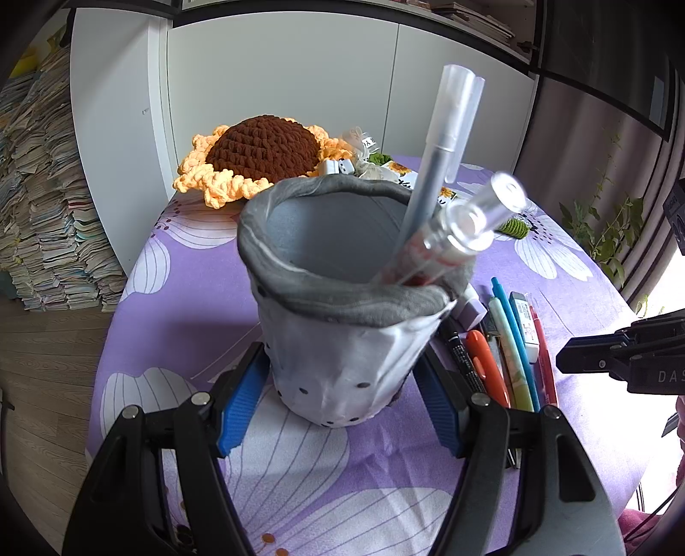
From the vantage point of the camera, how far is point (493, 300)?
17.8 centimetres

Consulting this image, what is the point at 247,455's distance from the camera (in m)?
0.101

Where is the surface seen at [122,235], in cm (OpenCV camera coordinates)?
(-58.2, -11.5, 50.1)

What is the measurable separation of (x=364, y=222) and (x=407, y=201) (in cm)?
1.8

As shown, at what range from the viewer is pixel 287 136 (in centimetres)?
23.7

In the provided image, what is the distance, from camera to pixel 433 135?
0.055 metres

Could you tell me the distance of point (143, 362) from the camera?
0.125 m

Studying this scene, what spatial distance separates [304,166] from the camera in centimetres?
24.6

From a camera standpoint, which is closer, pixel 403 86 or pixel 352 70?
pixel 352 70

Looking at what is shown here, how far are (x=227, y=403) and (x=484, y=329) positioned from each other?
162 millimetres

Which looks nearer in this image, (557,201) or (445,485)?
(445,485)

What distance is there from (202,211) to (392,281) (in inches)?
10.24

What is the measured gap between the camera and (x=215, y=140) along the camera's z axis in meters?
0.269

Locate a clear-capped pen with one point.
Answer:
(453, 239)

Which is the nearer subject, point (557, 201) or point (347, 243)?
point (347, 243)

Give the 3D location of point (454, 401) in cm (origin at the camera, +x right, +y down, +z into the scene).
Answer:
(3.6, 4.0, 7.4)

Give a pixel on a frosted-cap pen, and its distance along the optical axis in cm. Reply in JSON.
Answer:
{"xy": [433, 170], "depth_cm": 5.9}

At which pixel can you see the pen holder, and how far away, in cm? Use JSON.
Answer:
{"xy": [342, 342], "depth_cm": 5.8}

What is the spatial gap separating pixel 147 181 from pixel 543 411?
693 mm

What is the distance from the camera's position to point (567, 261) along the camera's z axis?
0.259 meters
